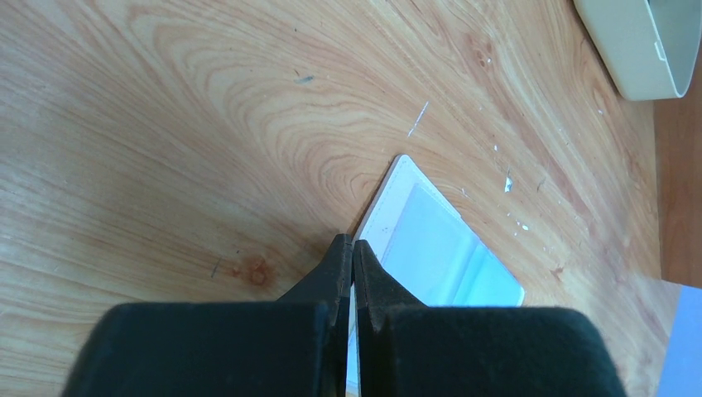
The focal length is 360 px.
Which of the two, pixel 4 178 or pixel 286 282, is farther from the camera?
pixel 286 282

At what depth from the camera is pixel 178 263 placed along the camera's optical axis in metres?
0.12

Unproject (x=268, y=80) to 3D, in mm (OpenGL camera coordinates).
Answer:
(-32, 43, -128)

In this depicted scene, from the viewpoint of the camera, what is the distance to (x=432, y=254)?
18.7 cm

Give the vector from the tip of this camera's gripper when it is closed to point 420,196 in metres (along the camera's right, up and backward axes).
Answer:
(0.032, 0.021, -0.028)

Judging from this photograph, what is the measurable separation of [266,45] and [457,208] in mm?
132

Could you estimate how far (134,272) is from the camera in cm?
10.8

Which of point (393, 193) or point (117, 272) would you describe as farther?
point (393, 193)

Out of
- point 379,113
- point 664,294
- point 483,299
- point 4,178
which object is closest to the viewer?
point 4,178

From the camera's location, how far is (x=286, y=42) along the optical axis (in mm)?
130

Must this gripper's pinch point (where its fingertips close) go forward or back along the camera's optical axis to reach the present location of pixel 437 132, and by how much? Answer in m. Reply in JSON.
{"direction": "forward", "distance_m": 0.037}

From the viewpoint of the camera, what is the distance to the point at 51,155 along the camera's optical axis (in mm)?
93

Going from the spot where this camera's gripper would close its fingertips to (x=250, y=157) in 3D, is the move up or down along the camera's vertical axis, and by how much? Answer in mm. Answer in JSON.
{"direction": "up", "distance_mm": 34}

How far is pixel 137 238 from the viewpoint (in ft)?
0.35

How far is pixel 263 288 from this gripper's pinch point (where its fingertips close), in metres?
0.04

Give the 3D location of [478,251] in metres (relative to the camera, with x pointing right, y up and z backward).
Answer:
(0.073, -0.029, -0.214)

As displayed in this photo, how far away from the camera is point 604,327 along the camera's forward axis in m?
0.39

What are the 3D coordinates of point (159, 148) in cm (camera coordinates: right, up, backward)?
(-6.1, 1.6, -10.9)

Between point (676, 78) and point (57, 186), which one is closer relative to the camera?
point (57, 186)

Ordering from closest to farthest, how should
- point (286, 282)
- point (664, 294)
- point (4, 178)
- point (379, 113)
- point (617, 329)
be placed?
point (4, 178)
point (286, 282)
point (379, 113)
point (617, 329)
point (664, 294)

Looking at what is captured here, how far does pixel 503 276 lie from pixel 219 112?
0.20 metres

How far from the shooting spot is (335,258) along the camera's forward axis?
0.12 meters

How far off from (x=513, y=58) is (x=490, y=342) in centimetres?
23.3

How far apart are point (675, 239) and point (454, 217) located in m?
0.47

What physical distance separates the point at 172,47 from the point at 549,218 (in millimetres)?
272

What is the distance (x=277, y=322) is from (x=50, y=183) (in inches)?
3.83

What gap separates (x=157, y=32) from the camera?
0.345 ft
